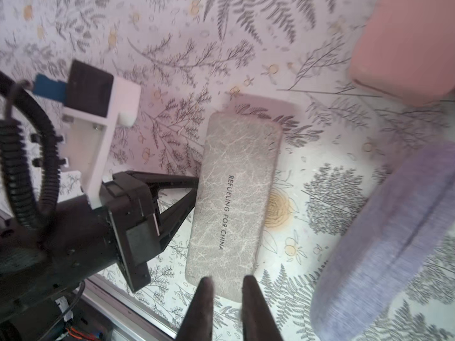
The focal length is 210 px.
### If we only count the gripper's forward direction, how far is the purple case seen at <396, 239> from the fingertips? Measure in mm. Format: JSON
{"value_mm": 58}

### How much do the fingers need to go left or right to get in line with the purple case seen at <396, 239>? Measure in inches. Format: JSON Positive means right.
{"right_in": 4.9}

